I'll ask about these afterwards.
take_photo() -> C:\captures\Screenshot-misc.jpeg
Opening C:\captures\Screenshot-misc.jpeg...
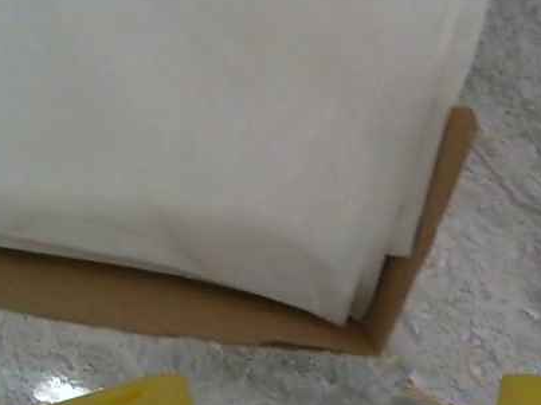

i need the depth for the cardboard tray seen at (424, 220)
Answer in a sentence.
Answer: Its depth is about 11.8 cm.
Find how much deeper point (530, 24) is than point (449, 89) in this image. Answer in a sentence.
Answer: Point (530, 24) is 3.9 cm farther back.
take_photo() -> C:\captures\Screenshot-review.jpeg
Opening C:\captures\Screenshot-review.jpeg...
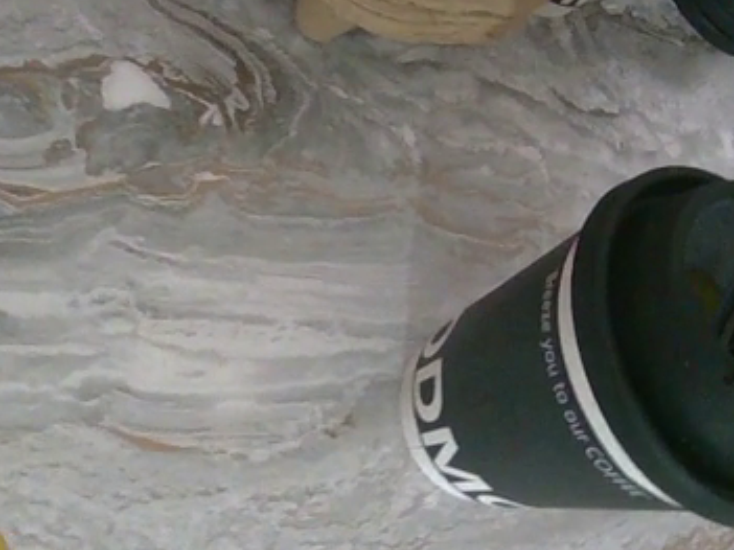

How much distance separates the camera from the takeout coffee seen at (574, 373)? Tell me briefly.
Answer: 18.6 cm, roughly.
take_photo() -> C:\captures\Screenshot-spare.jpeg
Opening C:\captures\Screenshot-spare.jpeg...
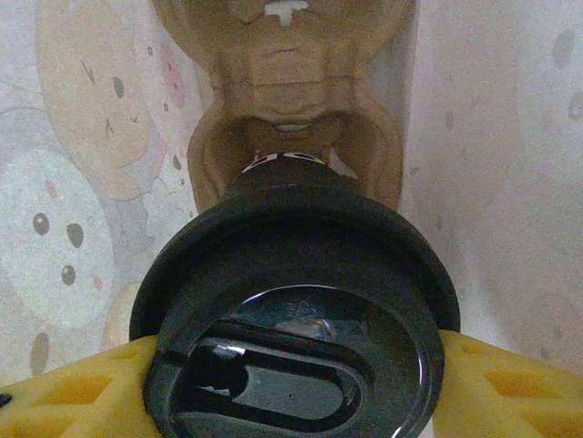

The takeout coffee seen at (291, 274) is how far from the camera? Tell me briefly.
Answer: 6.8 cm, roughly.
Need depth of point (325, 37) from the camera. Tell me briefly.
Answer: 11.7 cm.
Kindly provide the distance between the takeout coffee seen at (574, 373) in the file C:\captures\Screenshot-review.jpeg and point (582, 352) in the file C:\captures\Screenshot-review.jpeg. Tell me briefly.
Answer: About 0.6 cm, straight-line.
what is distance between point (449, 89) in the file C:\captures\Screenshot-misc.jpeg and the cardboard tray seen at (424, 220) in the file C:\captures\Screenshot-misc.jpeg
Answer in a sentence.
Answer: It's about 3.3 cm.
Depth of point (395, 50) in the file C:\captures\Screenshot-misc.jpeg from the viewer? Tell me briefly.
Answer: About 12.0 cm.
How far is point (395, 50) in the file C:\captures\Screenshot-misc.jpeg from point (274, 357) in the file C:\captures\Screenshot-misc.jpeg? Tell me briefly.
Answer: roughly 10.9 cm
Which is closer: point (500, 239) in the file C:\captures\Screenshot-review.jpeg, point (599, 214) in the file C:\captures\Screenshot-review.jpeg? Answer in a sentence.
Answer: That's point (599, 214) in the file C:\captures\Screenshot-review.jpeg.
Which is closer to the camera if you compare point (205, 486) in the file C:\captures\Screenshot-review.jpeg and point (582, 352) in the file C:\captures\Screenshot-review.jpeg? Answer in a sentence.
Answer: I'd say point (582, 352) in the file C:\captures\Screenshot-review.jpeg.
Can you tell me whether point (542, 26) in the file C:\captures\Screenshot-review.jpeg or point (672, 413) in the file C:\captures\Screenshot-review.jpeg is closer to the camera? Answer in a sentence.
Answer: I'd say point (672, 413) in the file C:\captures\Screenshot-review.jpeg.
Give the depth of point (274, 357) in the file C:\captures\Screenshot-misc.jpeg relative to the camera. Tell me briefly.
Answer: Somewhere near 17.9 cm.
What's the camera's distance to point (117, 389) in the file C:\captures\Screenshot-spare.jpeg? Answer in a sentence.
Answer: That's 6.7 cm.
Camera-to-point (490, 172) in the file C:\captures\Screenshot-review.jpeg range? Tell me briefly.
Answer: 32.9 cm.
